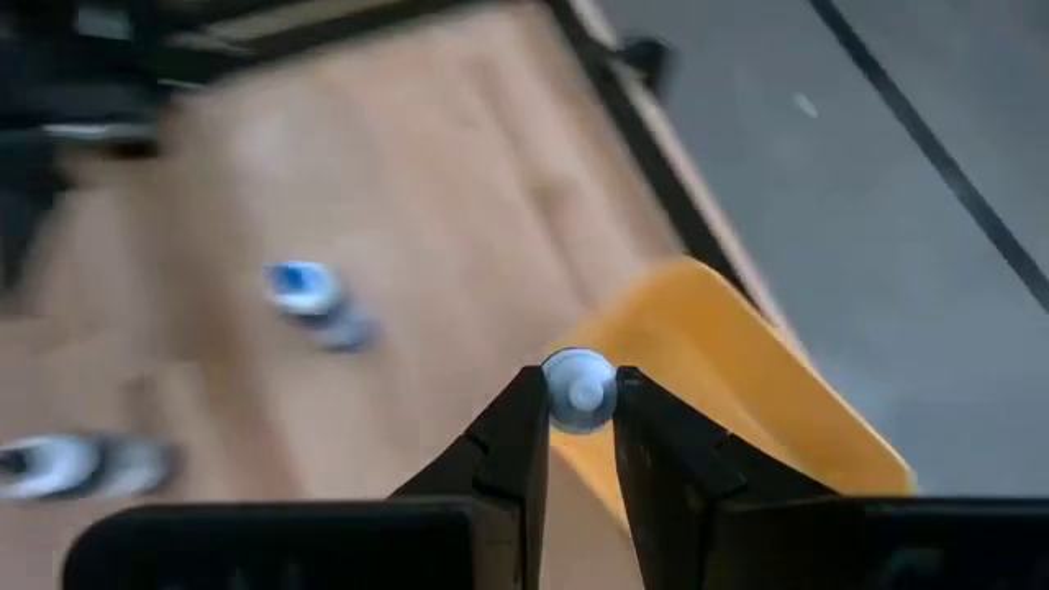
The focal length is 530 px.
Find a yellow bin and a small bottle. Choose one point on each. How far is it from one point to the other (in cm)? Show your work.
Yellow bin: at (682, 330), depth: about 37.8 cm
Small bottle: at (307, 294), depth: about 28.4 cm
Difference in the image plane: about 22.9 cm
Depth difference = 37.8 - 28.4 = 9.4 cm
Total distance = sqrt(difference in the image plane^2 + depth difference^2) = sqrt(22.9^2 + 9.4^2) = 24.8 cm
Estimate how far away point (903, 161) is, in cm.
147.6
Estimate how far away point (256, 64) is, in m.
0.438
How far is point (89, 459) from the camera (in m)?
0.264
